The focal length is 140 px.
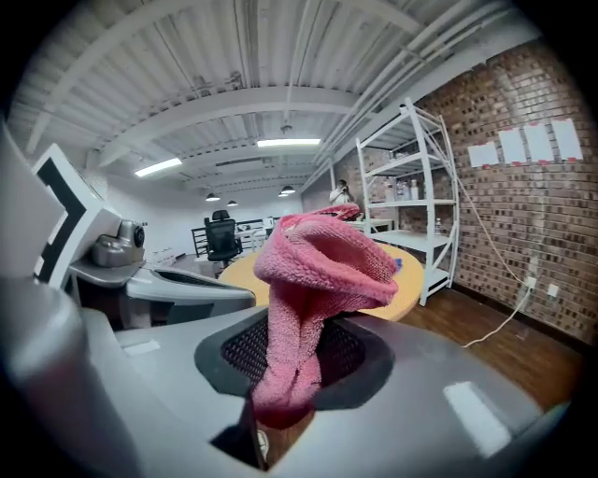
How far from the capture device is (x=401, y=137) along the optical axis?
4.392 feet

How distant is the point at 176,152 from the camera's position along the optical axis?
265.1 cm

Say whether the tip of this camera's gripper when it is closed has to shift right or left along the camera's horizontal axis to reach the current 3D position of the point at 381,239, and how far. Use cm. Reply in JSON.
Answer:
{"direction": "right", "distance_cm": 110.7}

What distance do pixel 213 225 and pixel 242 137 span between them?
2252 millimetres

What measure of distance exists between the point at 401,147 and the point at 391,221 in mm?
1180

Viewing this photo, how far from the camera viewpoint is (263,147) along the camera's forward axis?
10.875ft

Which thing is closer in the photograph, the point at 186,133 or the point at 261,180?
the point at 186,133

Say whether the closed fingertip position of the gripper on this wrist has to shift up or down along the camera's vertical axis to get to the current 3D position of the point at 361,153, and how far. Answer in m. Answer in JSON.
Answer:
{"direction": "up", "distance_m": 1.207}

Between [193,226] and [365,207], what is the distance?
244.37 inches

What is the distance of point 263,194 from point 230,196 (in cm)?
148.8

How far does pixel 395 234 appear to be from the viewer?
1.675m

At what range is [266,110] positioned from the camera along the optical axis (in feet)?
5.602

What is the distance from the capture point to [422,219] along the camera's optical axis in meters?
1.534

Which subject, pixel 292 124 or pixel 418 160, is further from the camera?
pixel 292 124

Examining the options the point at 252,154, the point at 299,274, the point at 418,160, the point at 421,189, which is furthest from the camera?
the point at 252,154

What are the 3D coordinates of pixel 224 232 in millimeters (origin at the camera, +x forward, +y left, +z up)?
(2517, 1378, 66)

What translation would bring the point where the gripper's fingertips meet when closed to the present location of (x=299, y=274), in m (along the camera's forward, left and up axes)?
(-0.036, -0.008, 0.034)

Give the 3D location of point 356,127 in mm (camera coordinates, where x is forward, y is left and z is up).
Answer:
(2318, -1200, 2211)

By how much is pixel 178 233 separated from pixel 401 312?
20.440 ft

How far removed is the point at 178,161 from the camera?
2173mm

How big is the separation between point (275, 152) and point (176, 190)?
4095 millimetres

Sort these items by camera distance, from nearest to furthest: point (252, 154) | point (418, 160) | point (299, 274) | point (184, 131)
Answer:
point (299, 274), point (418, 160), point (184, 131), point (252, 154)

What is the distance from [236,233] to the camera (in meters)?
2.812

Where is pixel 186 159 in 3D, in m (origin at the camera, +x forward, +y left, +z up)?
(3.094, 3.136, 2.193)

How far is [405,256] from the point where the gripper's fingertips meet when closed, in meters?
0.753

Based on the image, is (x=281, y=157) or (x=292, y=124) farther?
(x=281, y=157)

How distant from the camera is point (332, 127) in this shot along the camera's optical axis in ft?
9.138
